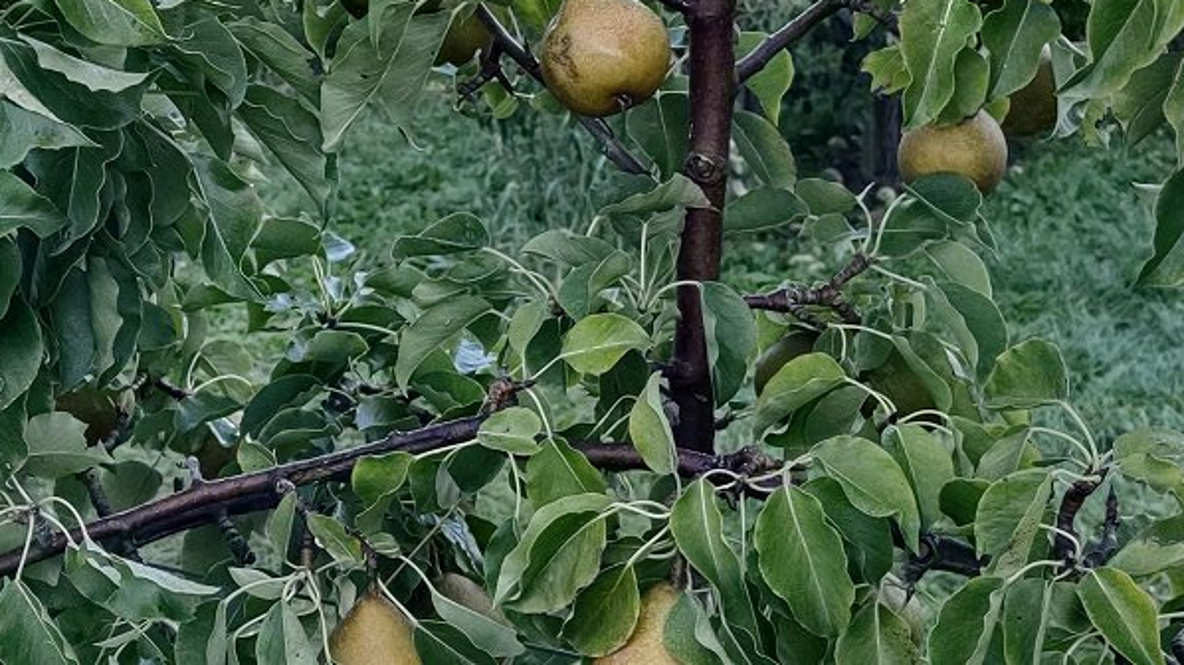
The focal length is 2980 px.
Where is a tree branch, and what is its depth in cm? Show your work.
Position in the image: (535, 72)
Edge pixels: (478, 12), (648, 175)
Apparent span = √((648 - 478)² + (175 - 12)²) = 236 px
Actual span ≈ 12.5 cm
Depth = focal length × actual span / apparent span = 2980 × 12.5 / 236 = 157.8 cm
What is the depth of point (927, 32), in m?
1.371
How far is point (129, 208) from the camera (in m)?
1.506
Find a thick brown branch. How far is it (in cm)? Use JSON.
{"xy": [703, 151], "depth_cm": 150.0}
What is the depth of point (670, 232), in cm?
149.5
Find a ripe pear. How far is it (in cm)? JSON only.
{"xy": [604, 50], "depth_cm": 142.6}
